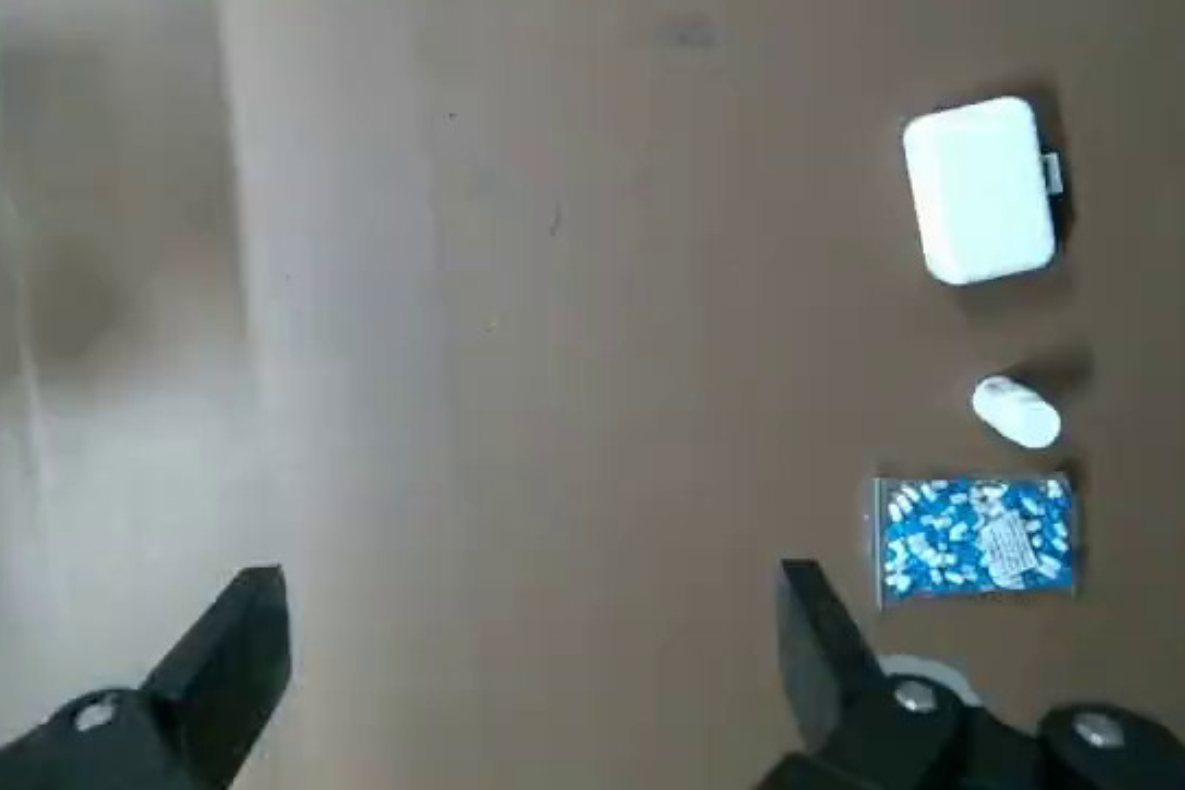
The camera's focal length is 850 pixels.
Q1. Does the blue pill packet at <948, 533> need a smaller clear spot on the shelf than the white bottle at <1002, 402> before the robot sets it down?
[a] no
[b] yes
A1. a

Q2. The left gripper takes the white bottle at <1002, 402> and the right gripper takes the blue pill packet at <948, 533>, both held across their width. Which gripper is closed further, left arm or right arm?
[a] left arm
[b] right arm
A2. a

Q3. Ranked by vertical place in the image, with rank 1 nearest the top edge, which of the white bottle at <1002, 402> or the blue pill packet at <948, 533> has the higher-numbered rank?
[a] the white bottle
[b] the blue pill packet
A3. b

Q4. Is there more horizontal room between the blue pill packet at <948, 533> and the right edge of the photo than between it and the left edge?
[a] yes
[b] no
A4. b

